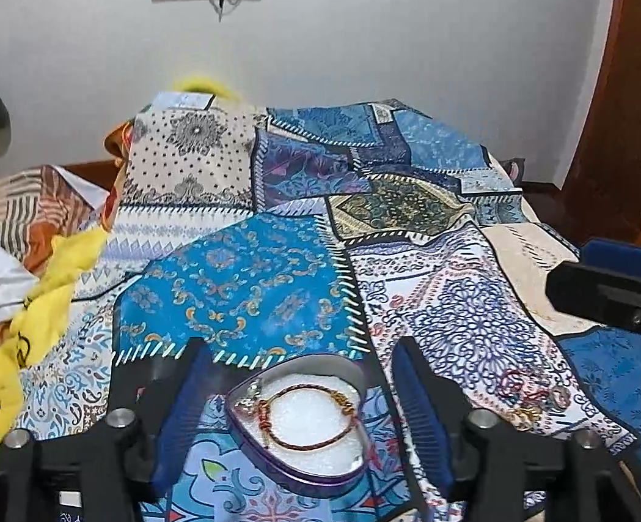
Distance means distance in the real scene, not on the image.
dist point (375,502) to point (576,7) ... 90.9 in.
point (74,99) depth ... 45.8 in.
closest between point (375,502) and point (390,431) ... Point (375,502).
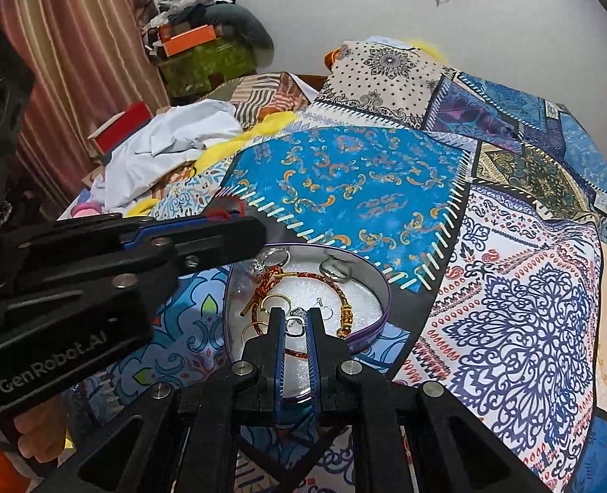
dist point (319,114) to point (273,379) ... 19.3 in.
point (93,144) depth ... 31.0 in.
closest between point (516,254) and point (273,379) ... Point (273,379).
